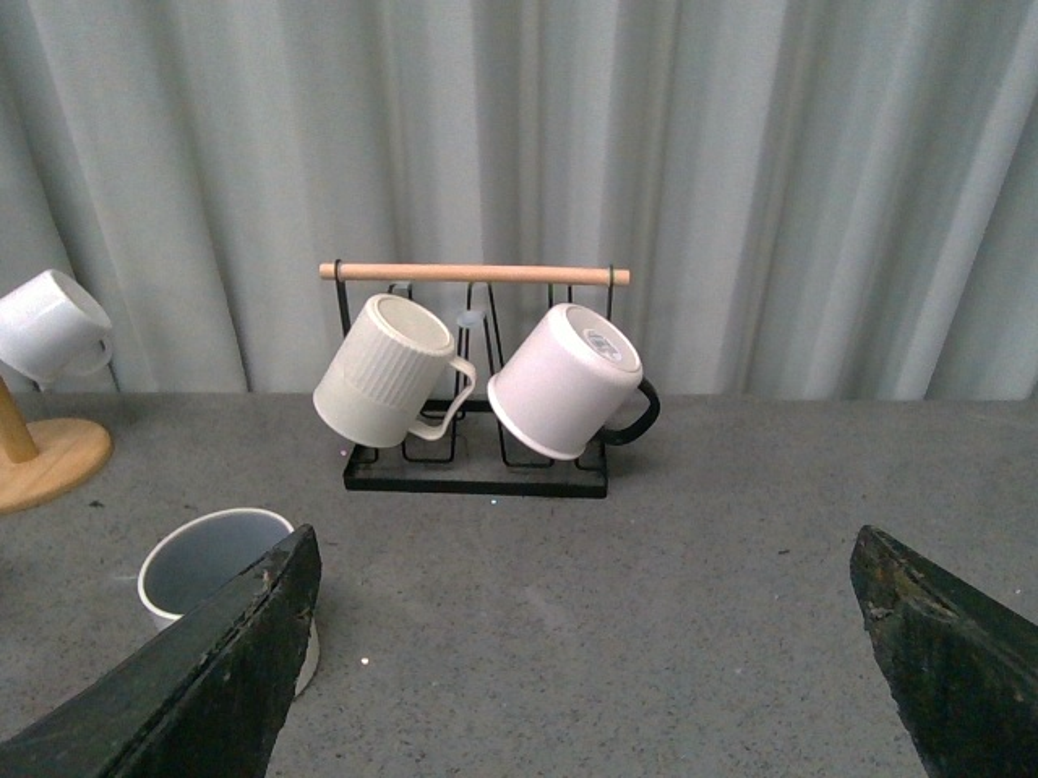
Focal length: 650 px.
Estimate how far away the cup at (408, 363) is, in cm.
50.9
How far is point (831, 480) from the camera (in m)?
0.572
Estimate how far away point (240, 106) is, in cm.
56.2
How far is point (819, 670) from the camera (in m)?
0.404
